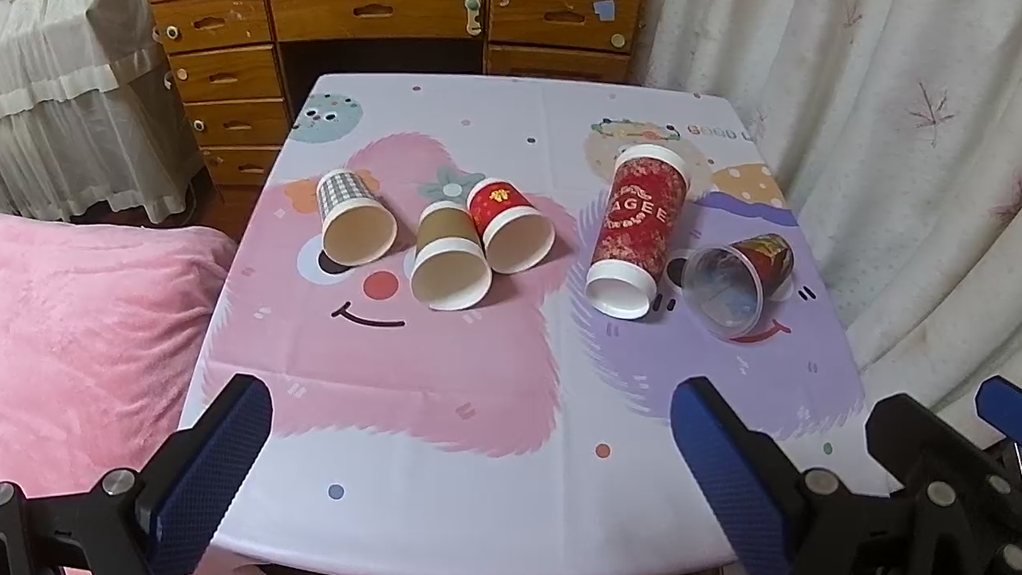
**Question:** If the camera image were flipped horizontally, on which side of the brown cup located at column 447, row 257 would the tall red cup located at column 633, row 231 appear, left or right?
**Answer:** left

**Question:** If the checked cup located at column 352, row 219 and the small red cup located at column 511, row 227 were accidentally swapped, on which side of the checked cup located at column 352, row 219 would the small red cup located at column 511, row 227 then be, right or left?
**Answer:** left

